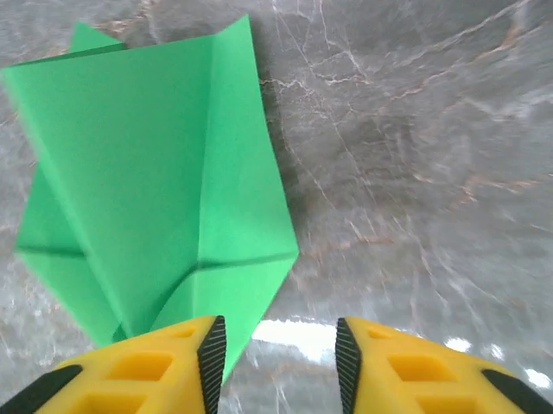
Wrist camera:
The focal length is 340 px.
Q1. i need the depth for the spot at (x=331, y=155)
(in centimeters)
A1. 13.3 cm

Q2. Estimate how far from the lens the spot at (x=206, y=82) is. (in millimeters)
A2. 136 mm

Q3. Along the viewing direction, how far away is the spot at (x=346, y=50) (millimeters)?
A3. 125 mm

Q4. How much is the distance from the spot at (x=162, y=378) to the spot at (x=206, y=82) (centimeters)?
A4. 11.1 cm

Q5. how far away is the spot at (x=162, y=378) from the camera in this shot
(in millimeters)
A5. 60 mm

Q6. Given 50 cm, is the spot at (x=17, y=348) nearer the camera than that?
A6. yes

